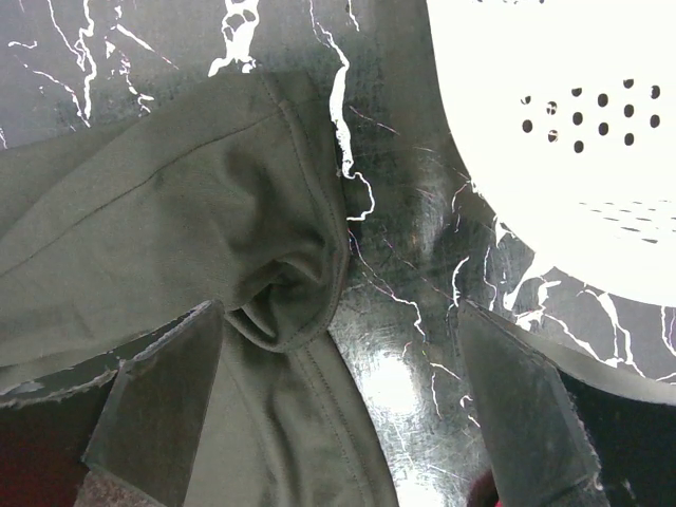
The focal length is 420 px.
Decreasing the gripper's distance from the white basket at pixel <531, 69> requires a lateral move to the right.
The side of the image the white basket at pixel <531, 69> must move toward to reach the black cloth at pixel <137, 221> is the left.
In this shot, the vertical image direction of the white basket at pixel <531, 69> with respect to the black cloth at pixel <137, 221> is up.
